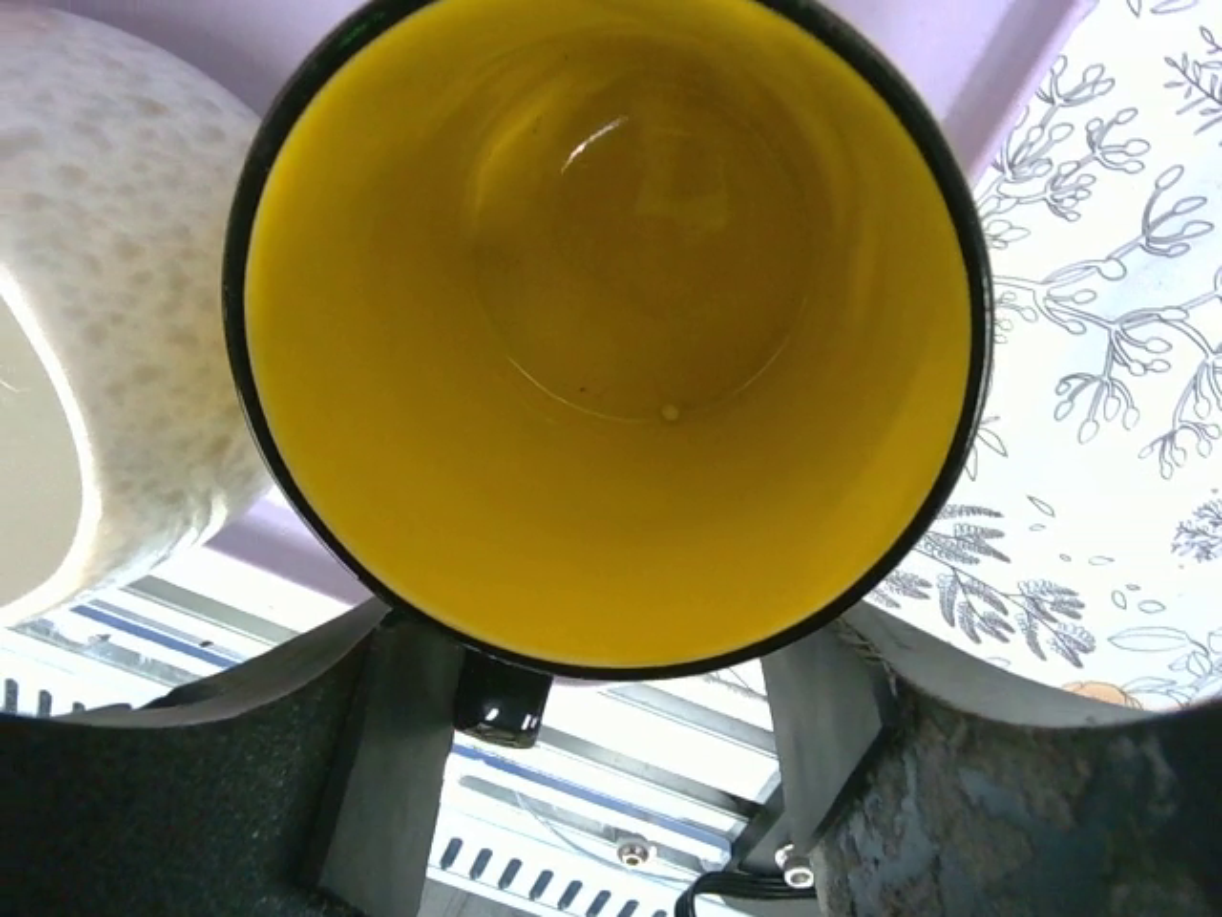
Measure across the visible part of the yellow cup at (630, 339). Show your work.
Physical span ≈ 7.8 cm
Edge pixels: (230, 339), (990, 339)
Apparent span = 990 − 230 = 760 px
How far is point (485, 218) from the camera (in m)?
0.139
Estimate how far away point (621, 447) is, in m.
0.141
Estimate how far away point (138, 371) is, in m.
0.098
